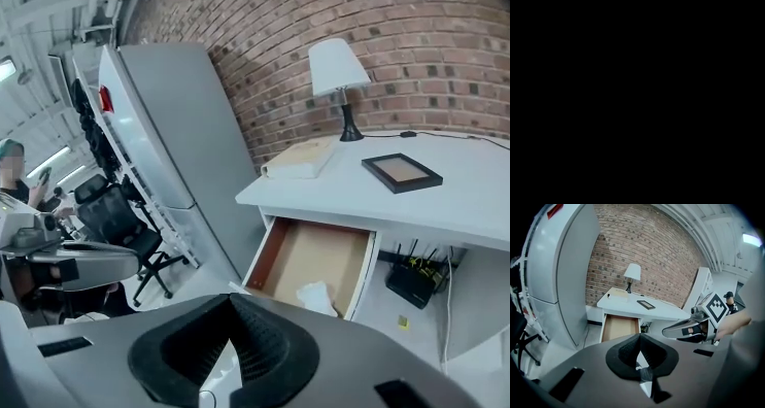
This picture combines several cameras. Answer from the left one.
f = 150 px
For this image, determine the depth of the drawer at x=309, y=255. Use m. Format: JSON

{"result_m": 0.482}

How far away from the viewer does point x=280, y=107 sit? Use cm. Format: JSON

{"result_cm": 78.2}

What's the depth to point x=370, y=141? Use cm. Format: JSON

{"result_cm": 48.5}

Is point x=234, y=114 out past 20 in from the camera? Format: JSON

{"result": true}

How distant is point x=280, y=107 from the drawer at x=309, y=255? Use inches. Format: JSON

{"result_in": 29.5}

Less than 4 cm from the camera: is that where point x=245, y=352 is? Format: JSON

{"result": false}

